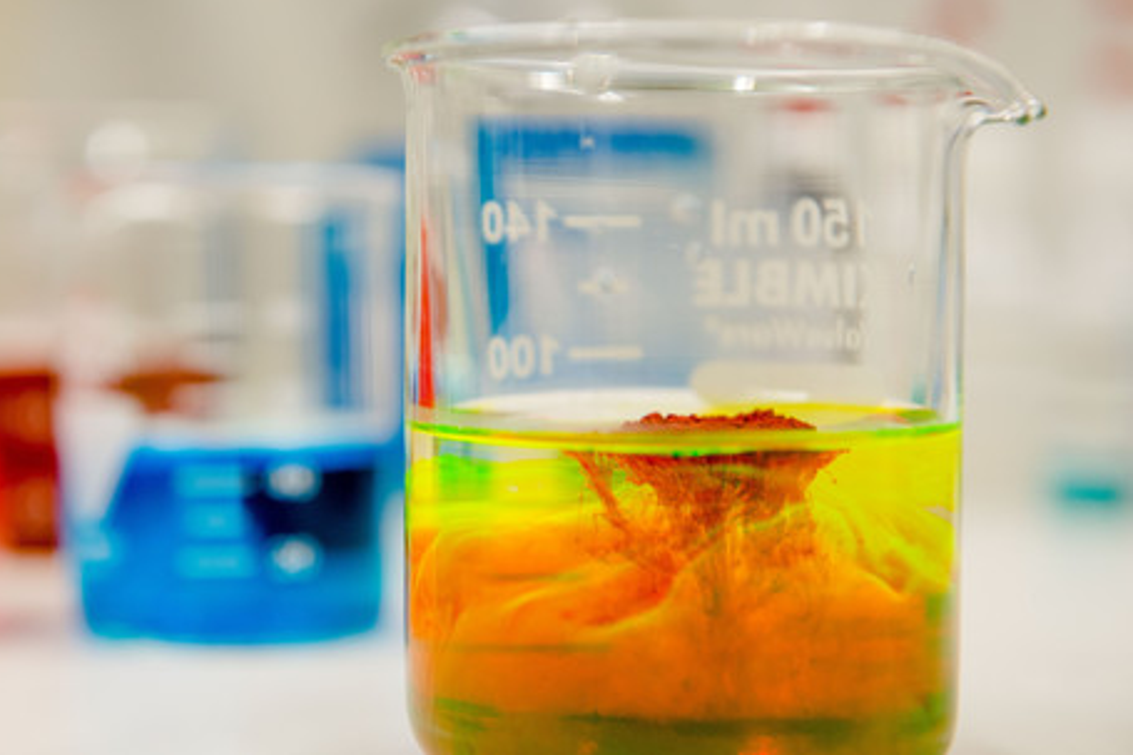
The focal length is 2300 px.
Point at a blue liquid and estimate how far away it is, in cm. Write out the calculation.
Location: (237, 544)
Endpoints: (78, 561), (377, 529)
Apparent size = sqrt((377 - 78)^2 + (561 - 529)^2) = 301 px
Actual size: about 5.0 cm
Distance = focal length * actual size / apparent size = 2300 * 5.0 / 301 = 38.2 cm
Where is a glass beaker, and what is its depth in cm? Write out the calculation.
Location: (232, 399)
Endpoints: (207, 639), (252, 165)
Apparent size = sqrt((252 - 207)^2 + (639 - 165)^2) = 476 px
Actual size: about 8.5 cm
Distance = focal length * actual size / apparent size = 2300 * 8.5 / 476 = 41.1 cm
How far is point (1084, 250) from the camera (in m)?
0.542
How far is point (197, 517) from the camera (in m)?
0.382
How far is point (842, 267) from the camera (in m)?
0.303
